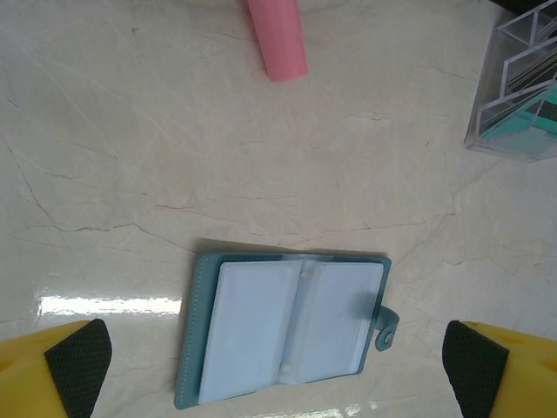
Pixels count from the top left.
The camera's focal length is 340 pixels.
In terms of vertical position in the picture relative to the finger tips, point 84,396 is further down.
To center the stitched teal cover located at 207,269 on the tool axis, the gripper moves 3.9 cm left and 4.8 cm down.
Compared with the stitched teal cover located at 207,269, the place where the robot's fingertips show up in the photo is lower.
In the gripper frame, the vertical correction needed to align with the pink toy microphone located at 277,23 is 8.2 cm up.
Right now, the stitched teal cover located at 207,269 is 11.6 cm from the gripper tips.
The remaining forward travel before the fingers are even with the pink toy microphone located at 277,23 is 12.6 cm.
